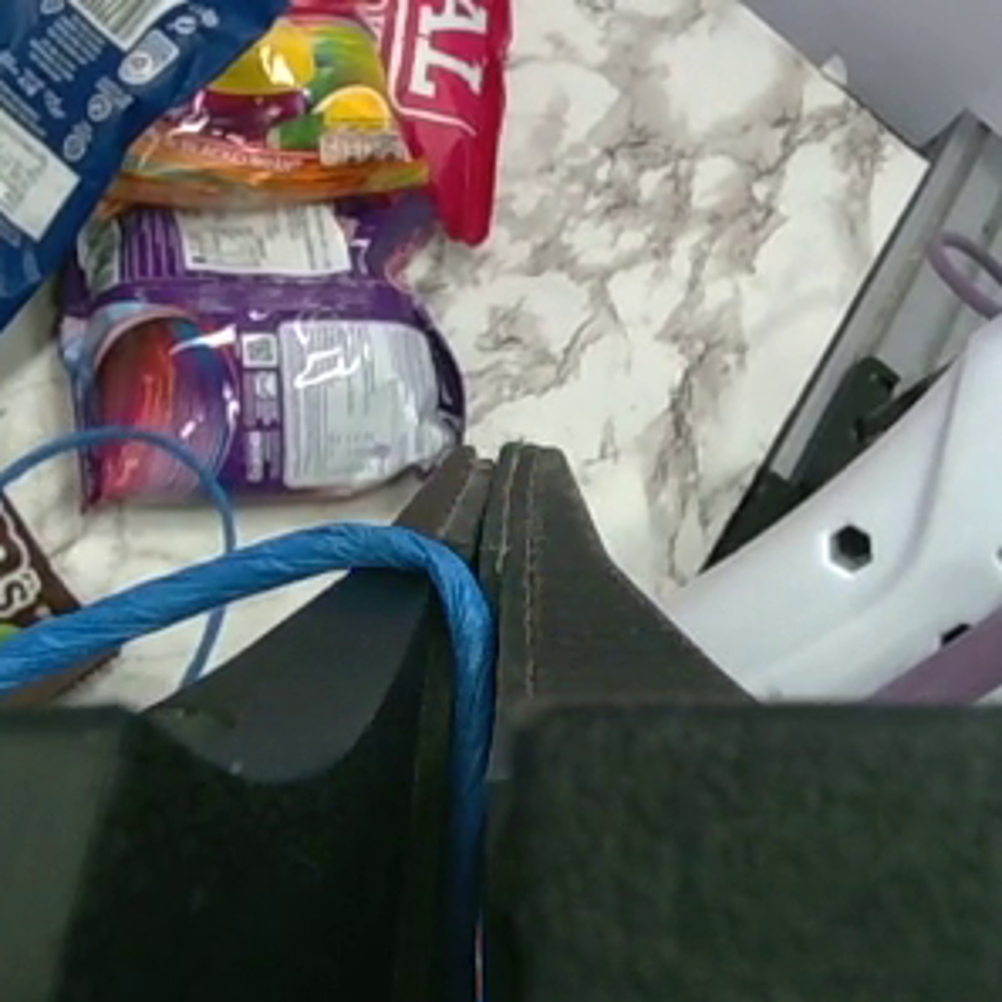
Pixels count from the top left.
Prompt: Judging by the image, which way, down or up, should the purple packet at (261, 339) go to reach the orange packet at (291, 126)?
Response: up

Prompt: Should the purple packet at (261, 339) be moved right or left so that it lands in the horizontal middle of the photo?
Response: right

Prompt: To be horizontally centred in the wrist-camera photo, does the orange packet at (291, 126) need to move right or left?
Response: right

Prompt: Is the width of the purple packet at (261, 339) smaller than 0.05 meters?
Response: no

